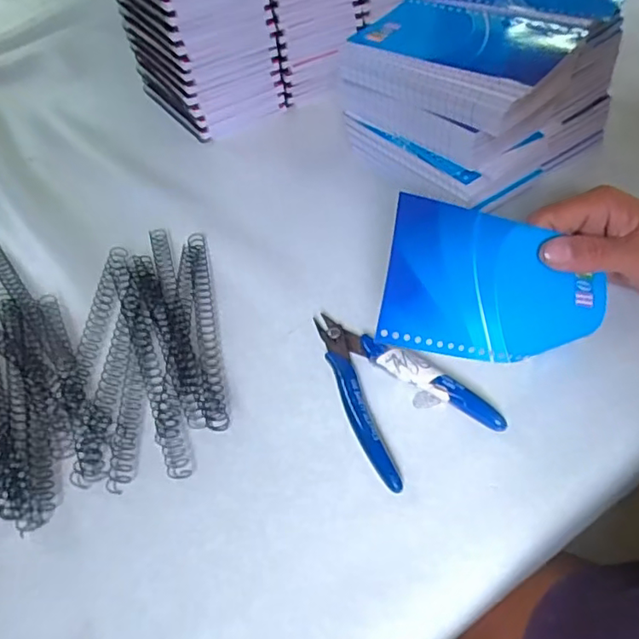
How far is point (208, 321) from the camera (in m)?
0.353
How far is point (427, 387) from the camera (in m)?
0.308
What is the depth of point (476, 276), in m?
0.298
